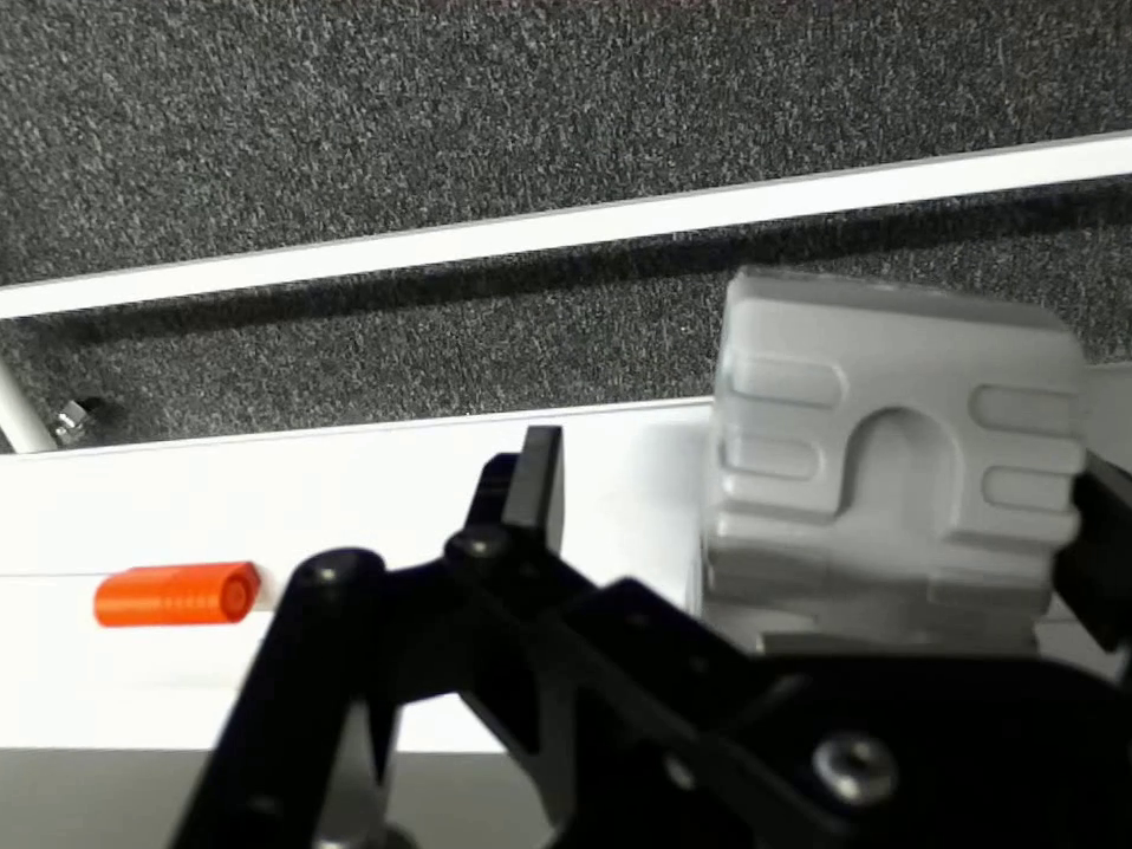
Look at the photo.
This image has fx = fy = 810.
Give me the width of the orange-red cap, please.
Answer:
0.017 metres
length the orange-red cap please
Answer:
0.046 metres
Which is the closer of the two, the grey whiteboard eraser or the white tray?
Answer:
The grey whiteboard eraser
